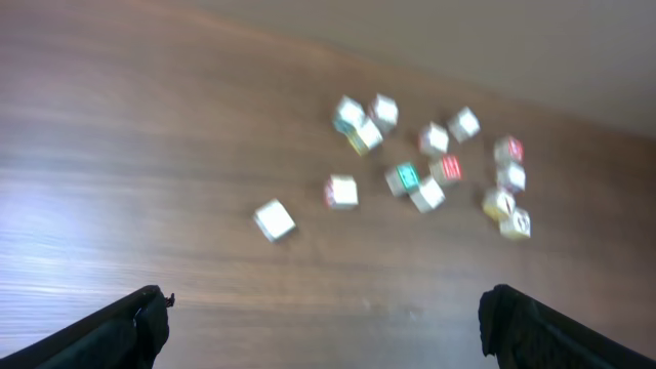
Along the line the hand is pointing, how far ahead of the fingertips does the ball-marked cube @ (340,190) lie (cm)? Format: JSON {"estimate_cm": 30}
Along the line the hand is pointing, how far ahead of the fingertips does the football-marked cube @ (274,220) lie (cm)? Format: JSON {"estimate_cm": 25}
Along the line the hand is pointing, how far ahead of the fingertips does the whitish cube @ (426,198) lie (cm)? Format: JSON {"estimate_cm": 33}
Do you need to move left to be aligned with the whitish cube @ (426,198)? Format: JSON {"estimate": false}
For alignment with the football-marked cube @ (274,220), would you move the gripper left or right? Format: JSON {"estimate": "left"}
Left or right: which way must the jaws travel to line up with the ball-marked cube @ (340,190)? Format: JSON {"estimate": "right"}
